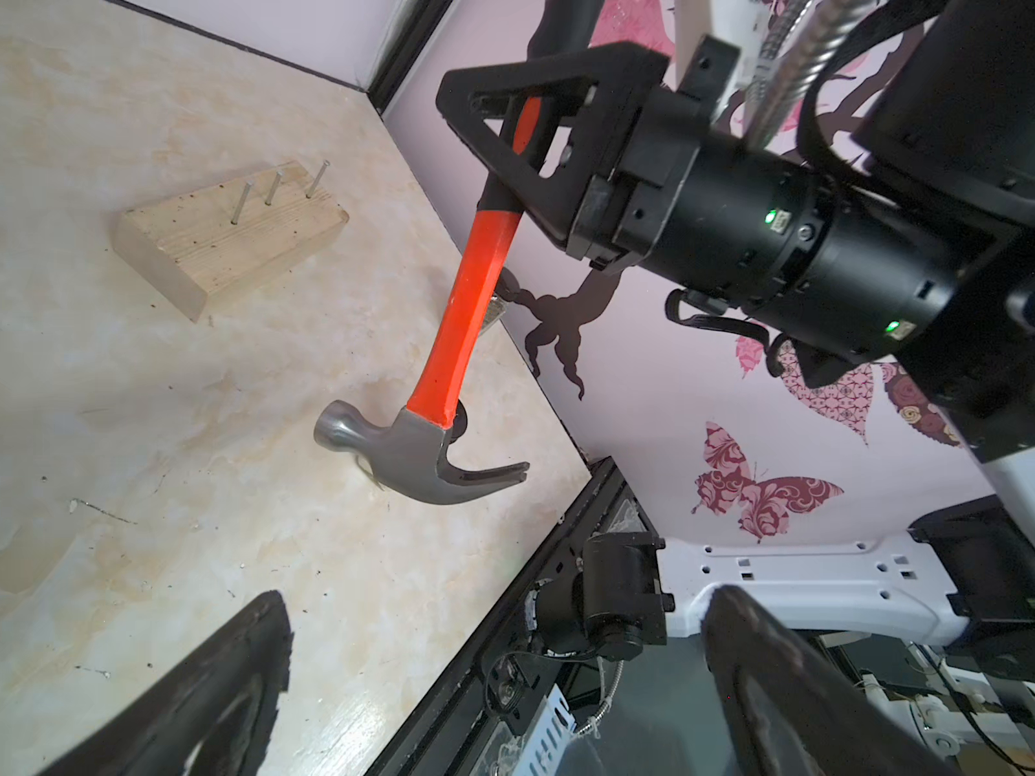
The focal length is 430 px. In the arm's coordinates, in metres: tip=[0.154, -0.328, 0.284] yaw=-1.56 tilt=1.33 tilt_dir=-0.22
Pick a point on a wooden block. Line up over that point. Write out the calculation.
Wooden block: pixel (206, 260)
Going straight down, the gripper lands at: (164, 738)
Gap right in the picture ≈ -0.110 m (measured in the arm's xy plane; from this camera angle, the point appears right of the landing spot)
Gap up in the picture ≈ 0.272 m
Picture right, in the arm's axes = (cos(yaw), sin(yaw)) = (cos(-1.56), sin(-1.56)) = (0.011, -1.000)
Picture up, in the arm's axes = (-sin(yaw), cos(yaw)) = (1.000, 0.011)
Move = gap right × picture right + gap up × picture up = -0.110 × (0.011, -1.000) + 0.272 × (1.000, 0.011) = (0.271, 0.113) m
Goal = tip + move = (0.154, -0.328) + (0.271, 0.113) = (0.425, -0.215) m
Length of the move = √(0.271² + 0.113²) = 0.294 m
Lined up already (within 0.02 m)? 0.294 ≥ 0.02, so no
